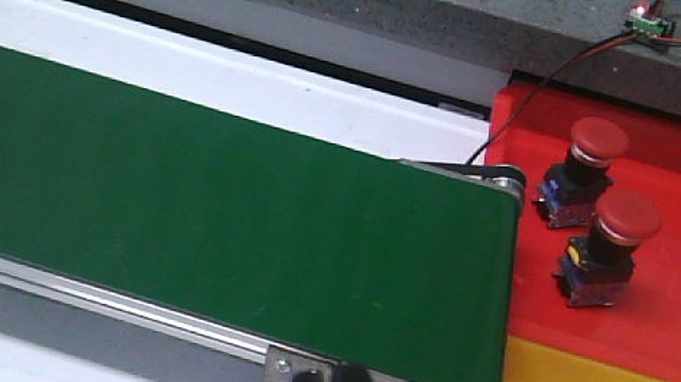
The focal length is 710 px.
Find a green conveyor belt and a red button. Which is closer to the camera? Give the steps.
Green conveyor belt: pixel (285, 236), depth ≈ 37.8 cm
Red button: pixel (628, 214), depth ≈ 41.6 cm
Comparison: 37.8 < 41.6
Answer: green conveyor belt
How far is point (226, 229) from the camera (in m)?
0.38
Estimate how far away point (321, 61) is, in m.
0.60
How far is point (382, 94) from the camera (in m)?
0.59
